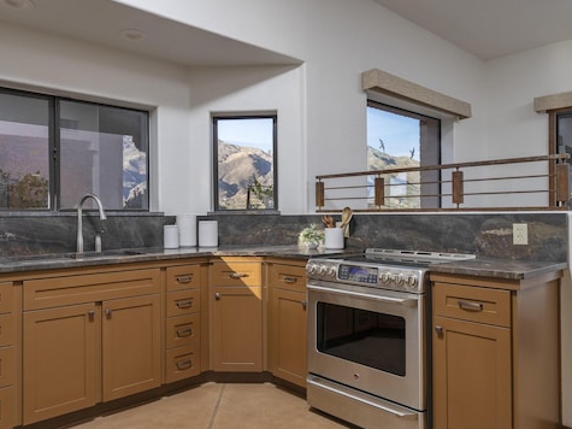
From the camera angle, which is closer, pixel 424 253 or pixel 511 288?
pixel 511 288

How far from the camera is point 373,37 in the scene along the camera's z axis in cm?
419

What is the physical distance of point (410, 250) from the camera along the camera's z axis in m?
2.83

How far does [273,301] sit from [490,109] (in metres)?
4.18

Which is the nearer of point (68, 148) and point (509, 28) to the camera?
point (68, 148)

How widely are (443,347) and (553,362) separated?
1.90 ft

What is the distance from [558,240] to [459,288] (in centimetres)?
62

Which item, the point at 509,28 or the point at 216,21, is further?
the point at 509,28

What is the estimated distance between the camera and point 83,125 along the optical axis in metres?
3.19

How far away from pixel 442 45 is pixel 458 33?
0.20m

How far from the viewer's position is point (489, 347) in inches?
77.3

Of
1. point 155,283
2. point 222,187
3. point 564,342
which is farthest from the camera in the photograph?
point 222,187

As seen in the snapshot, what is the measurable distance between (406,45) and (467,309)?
333 cm

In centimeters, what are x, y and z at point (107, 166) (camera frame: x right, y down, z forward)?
(-136, -36, 332)

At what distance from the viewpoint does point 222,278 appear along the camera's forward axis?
2984 millimetres

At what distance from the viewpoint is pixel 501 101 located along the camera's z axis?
5.53 metres

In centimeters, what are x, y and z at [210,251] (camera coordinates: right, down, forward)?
(-52, 25, 300)

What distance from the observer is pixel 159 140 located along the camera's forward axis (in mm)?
3495

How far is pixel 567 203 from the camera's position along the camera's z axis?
2305mm

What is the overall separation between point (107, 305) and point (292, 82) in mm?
2191

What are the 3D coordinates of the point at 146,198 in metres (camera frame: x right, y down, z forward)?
(-1.13, -0.13, 3.54)

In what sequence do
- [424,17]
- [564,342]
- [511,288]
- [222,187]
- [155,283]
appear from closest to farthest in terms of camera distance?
[511,288], [564,342], [155,283], [222,187], [424,17]

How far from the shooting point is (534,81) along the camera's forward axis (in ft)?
17.3
